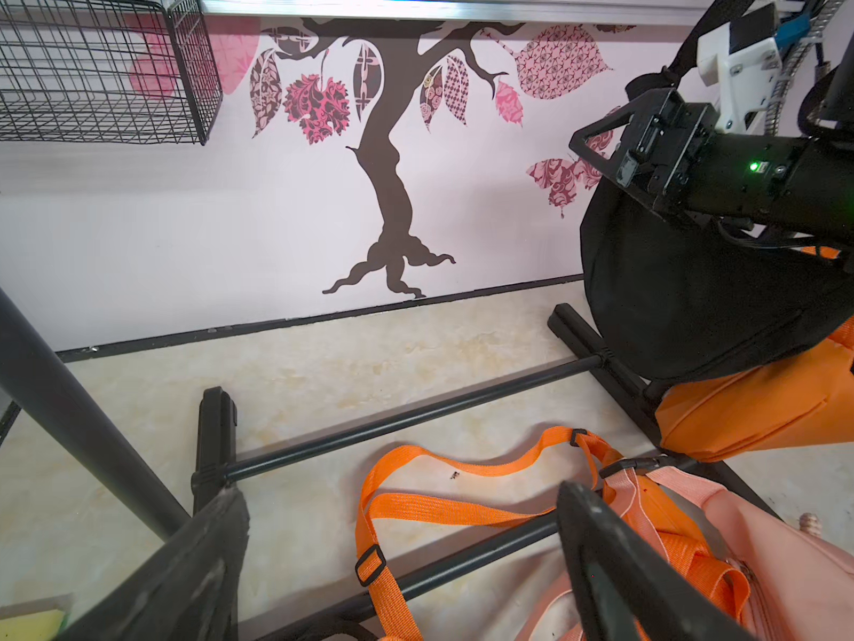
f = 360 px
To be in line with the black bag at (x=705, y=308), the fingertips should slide 11 inches to the right.
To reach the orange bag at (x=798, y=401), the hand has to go right.
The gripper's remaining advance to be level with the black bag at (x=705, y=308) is 9 inches.
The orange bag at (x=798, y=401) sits 12 inches from the camera.
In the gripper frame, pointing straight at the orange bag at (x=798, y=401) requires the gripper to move down.
